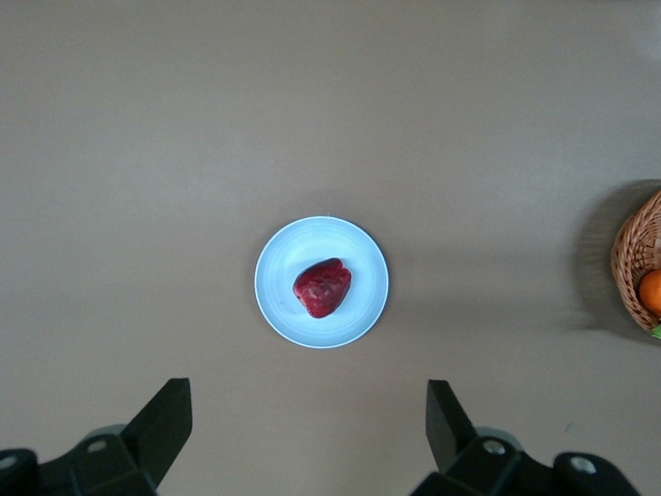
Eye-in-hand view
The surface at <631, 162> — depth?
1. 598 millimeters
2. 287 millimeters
1
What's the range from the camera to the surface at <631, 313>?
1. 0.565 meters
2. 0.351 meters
1
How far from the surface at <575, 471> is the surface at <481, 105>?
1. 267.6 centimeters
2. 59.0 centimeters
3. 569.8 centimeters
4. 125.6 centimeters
2
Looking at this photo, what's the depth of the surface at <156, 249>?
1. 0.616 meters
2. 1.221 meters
1
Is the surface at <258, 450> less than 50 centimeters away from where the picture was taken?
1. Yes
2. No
2
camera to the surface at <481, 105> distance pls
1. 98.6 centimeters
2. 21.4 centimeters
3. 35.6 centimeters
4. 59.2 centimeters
4
